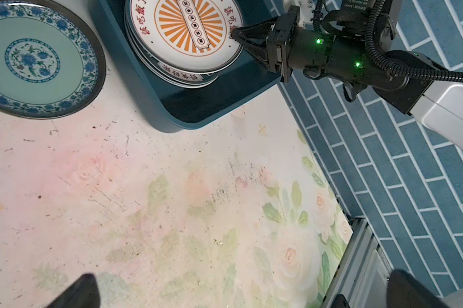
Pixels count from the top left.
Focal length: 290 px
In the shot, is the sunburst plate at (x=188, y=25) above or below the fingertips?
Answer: Above.
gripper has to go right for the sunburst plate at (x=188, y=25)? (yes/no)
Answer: No.
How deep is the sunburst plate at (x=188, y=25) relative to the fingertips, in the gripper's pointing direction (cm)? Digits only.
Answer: 41.6
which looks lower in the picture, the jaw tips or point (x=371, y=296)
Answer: Point (x=371, y=296).
